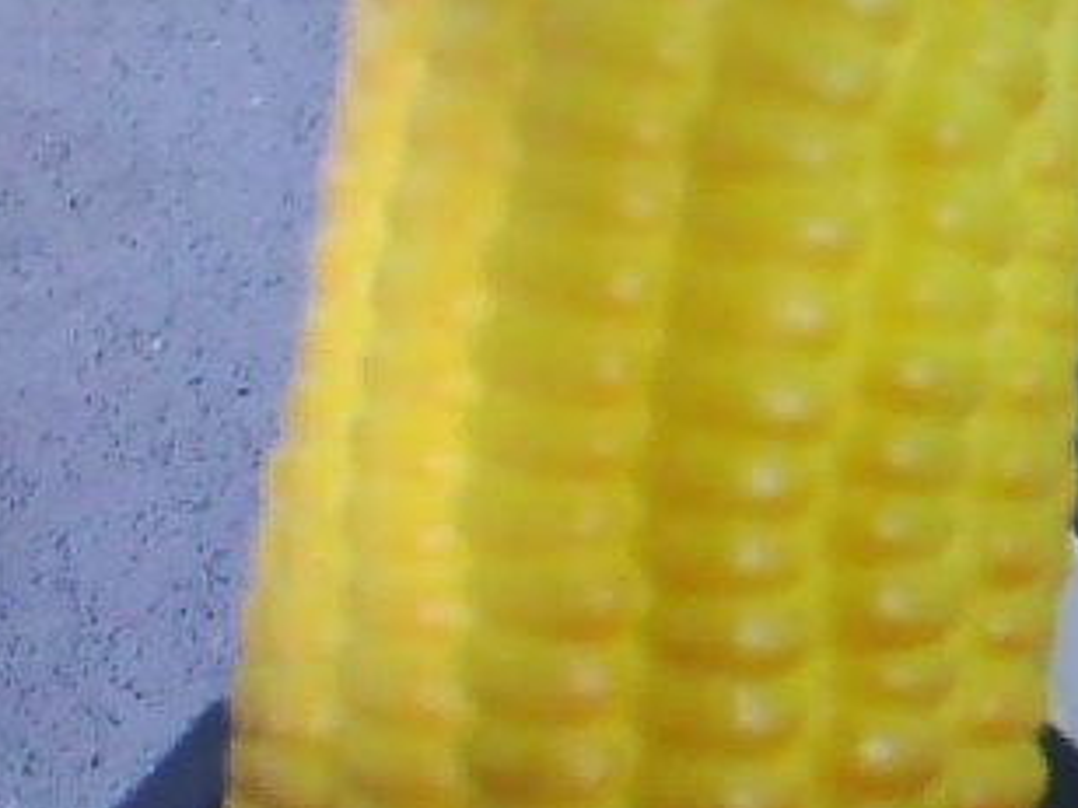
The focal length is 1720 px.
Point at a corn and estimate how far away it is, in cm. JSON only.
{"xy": [635, 774], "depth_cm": 7.9}
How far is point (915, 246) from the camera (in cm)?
8.2
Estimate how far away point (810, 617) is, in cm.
8.1
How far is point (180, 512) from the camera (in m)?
0.421
